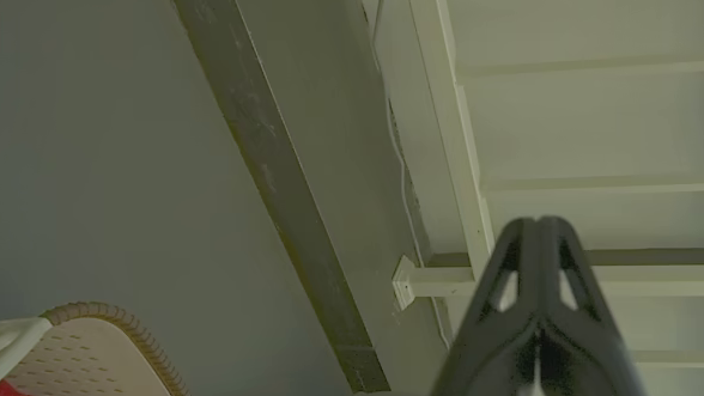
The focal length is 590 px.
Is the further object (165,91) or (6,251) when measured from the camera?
(165,91)

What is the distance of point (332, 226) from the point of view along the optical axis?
2.803 feet

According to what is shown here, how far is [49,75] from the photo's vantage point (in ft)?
1.901

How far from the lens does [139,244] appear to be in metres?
0.660

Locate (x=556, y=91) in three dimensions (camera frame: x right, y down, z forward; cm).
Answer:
(35.7, -19.3, 99.7)

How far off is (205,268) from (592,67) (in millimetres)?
531

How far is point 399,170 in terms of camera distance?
108.3cm

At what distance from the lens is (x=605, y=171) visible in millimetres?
1048

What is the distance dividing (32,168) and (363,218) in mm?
470

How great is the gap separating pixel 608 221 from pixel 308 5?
0.663 metres

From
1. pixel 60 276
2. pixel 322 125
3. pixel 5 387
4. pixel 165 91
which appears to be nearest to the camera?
pixel 5 387

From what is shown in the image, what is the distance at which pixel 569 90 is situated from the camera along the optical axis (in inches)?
38.79

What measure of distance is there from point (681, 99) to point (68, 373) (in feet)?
3.041

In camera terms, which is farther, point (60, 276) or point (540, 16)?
point (540, 16)

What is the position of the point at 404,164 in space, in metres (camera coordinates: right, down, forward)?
(0.098, -0.064, 1.121)

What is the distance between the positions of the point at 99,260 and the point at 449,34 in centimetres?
47.3

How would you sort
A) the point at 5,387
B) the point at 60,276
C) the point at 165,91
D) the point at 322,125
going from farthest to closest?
the point at 322,125
the point at 165,91
the point at 60,276
the point at 5,387

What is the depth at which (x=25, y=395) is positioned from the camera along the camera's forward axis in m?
0.522

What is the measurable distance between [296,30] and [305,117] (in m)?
0.112

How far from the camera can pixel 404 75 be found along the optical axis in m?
1.061

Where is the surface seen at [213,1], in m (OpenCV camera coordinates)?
(-0.144, -0.213, 0.693)

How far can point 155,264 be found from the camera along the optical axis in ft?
2.212

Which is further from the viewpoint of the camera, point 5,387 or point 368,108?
point 368,108
